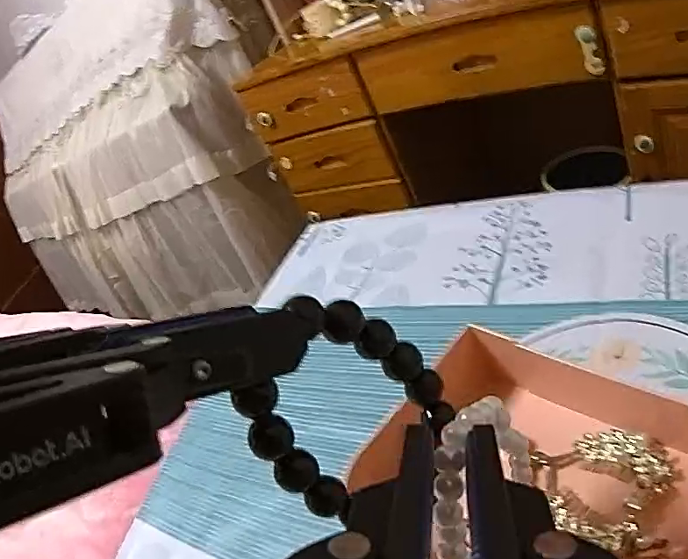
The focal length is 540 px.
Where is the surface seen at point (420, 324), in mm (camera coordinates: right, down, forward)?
(58, 34, 402)

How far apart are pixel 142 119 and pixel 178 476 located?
3.840 feet

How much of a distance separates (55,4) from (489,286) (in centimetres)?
208.9

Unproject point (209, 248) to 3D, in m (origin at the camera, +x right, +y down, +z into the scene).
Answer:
(-0.399, -0.091, 1.550)

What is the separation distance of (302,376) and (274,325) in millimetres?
278

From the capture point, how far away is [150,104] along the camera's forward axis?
4.305ft

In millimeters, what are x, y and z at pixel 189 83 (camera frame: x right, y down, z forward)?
(-412, -494, 1278)

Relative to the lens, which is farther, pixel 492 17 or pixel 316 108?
pixel 316 108

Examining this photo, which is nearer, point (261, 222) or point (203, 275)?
point (261, 222)

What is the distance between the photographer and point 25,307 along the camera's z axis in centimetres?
296.0

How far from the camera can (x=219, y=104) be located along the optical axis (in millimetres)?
1328

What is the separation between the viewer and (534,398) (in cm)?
29.9

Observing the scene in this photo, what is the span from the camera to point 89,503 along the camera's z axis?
0.629 metres

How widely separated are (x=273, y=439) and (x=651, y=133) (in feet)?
3.107

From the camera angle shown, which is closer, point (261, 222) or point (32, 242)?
point (261, 222)

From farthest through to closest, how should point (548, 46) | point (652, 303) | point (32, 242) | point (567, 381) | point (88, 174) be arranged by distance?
point (32, 242) → point (88, 174) → point (548, 46) → point (652, 303) → point (567, 381)

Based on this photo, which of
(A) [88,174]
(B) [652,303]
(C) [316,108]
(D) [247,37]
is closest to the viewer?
(B) [652,303]

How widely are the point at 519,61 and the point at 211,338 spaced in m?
0.921

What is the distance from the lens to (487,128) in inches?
53.95

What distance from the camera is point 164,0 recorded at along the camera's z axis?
1.224 meters

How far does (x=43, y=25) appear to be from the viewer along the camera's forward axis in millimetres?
1677

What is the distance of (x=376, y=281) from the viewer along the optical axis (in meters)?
0.470

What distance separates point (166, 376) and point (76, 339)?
77mm
